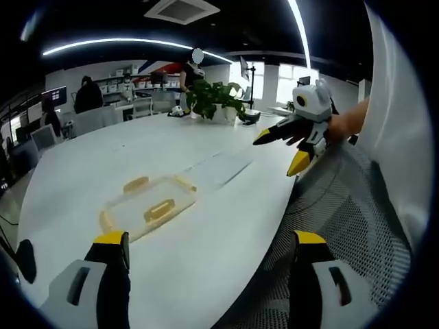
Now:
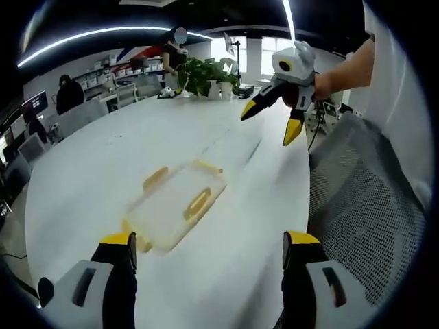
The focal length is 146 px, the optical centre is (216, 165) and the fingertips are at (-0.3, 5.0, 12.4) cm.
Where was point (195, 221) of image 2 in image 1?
[156, 225]
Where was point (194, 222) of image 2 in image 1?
[155, 225]
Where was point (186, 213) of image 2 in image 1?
[146, 215]
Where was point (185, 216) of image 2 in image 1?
[145, 218]
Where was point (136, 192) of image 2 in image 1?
[120, 193]
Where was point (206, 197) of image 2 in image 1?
[169, 206]
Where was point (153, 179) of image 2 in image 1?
[136, 185]
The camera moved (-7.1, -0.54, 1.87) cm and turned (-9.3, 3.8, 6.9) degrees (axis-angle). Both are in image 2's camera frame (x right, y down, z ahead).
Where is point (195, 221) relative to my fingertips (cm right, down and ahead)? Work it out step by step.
Same point in image 1: (156, 225)
Lens distortion: too large to triangulate
Depth ≈ 19.6 cm
Right of the camera ≈ -2.9 cm
Down from the camera ≈ 7.9 cm
From the fingertips = (right, down, depth) - fingertips = (-2.9, 7.9, 19.6) - (-0.3, 5.0, 12.4) = (-2.6, 2.9, 7.2) cm
Would the fingertips close on that exact spot? no
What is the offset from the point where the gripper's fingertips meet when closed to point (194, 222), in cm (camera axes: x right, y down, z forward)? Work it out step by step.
Same point in image 1: (155, 225)
Lens distortion: too large to triangulate
Depth ≈ 19.5 cm
Right of the camera ≈ -3.1 cm
Down from the camera ≈ 8.0 cm
From the fingertips = (right, down, depth) - fingertips = (-3.1, 8.0, 19.5) - (-0.3, 5.0, 12.4) = (-2.8, 3.0, 7.1) cm
Would the fingertips close on that exact spot? no
